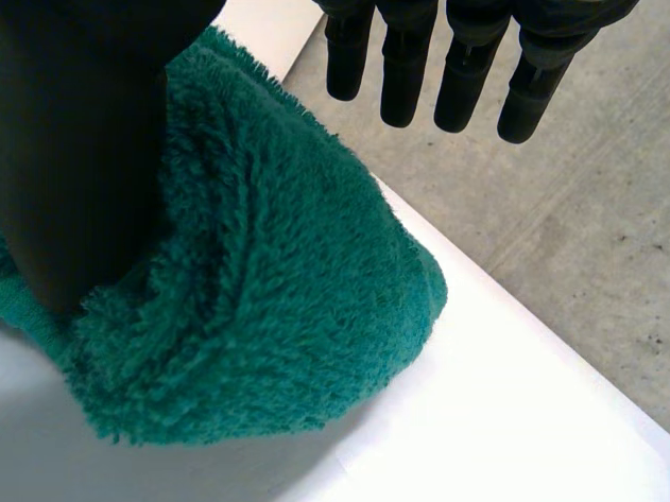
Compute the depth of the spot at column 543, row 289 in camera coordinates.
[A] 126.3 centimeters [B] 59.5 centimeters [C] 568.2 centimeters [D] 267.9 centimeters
B
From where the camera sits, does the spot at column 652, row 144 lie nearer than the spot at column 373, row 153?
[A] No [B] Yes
B
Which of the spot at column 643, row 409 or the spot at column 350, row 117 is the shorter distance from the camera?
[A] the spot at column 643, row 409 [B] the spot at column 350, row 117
A
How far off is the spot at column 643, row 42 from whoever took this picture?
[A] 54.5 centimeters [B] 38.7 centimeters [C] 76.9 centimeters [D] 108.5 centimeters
A
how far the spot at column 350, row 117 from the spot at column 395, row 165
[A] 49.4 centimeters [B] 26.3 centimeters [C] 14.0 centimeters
C
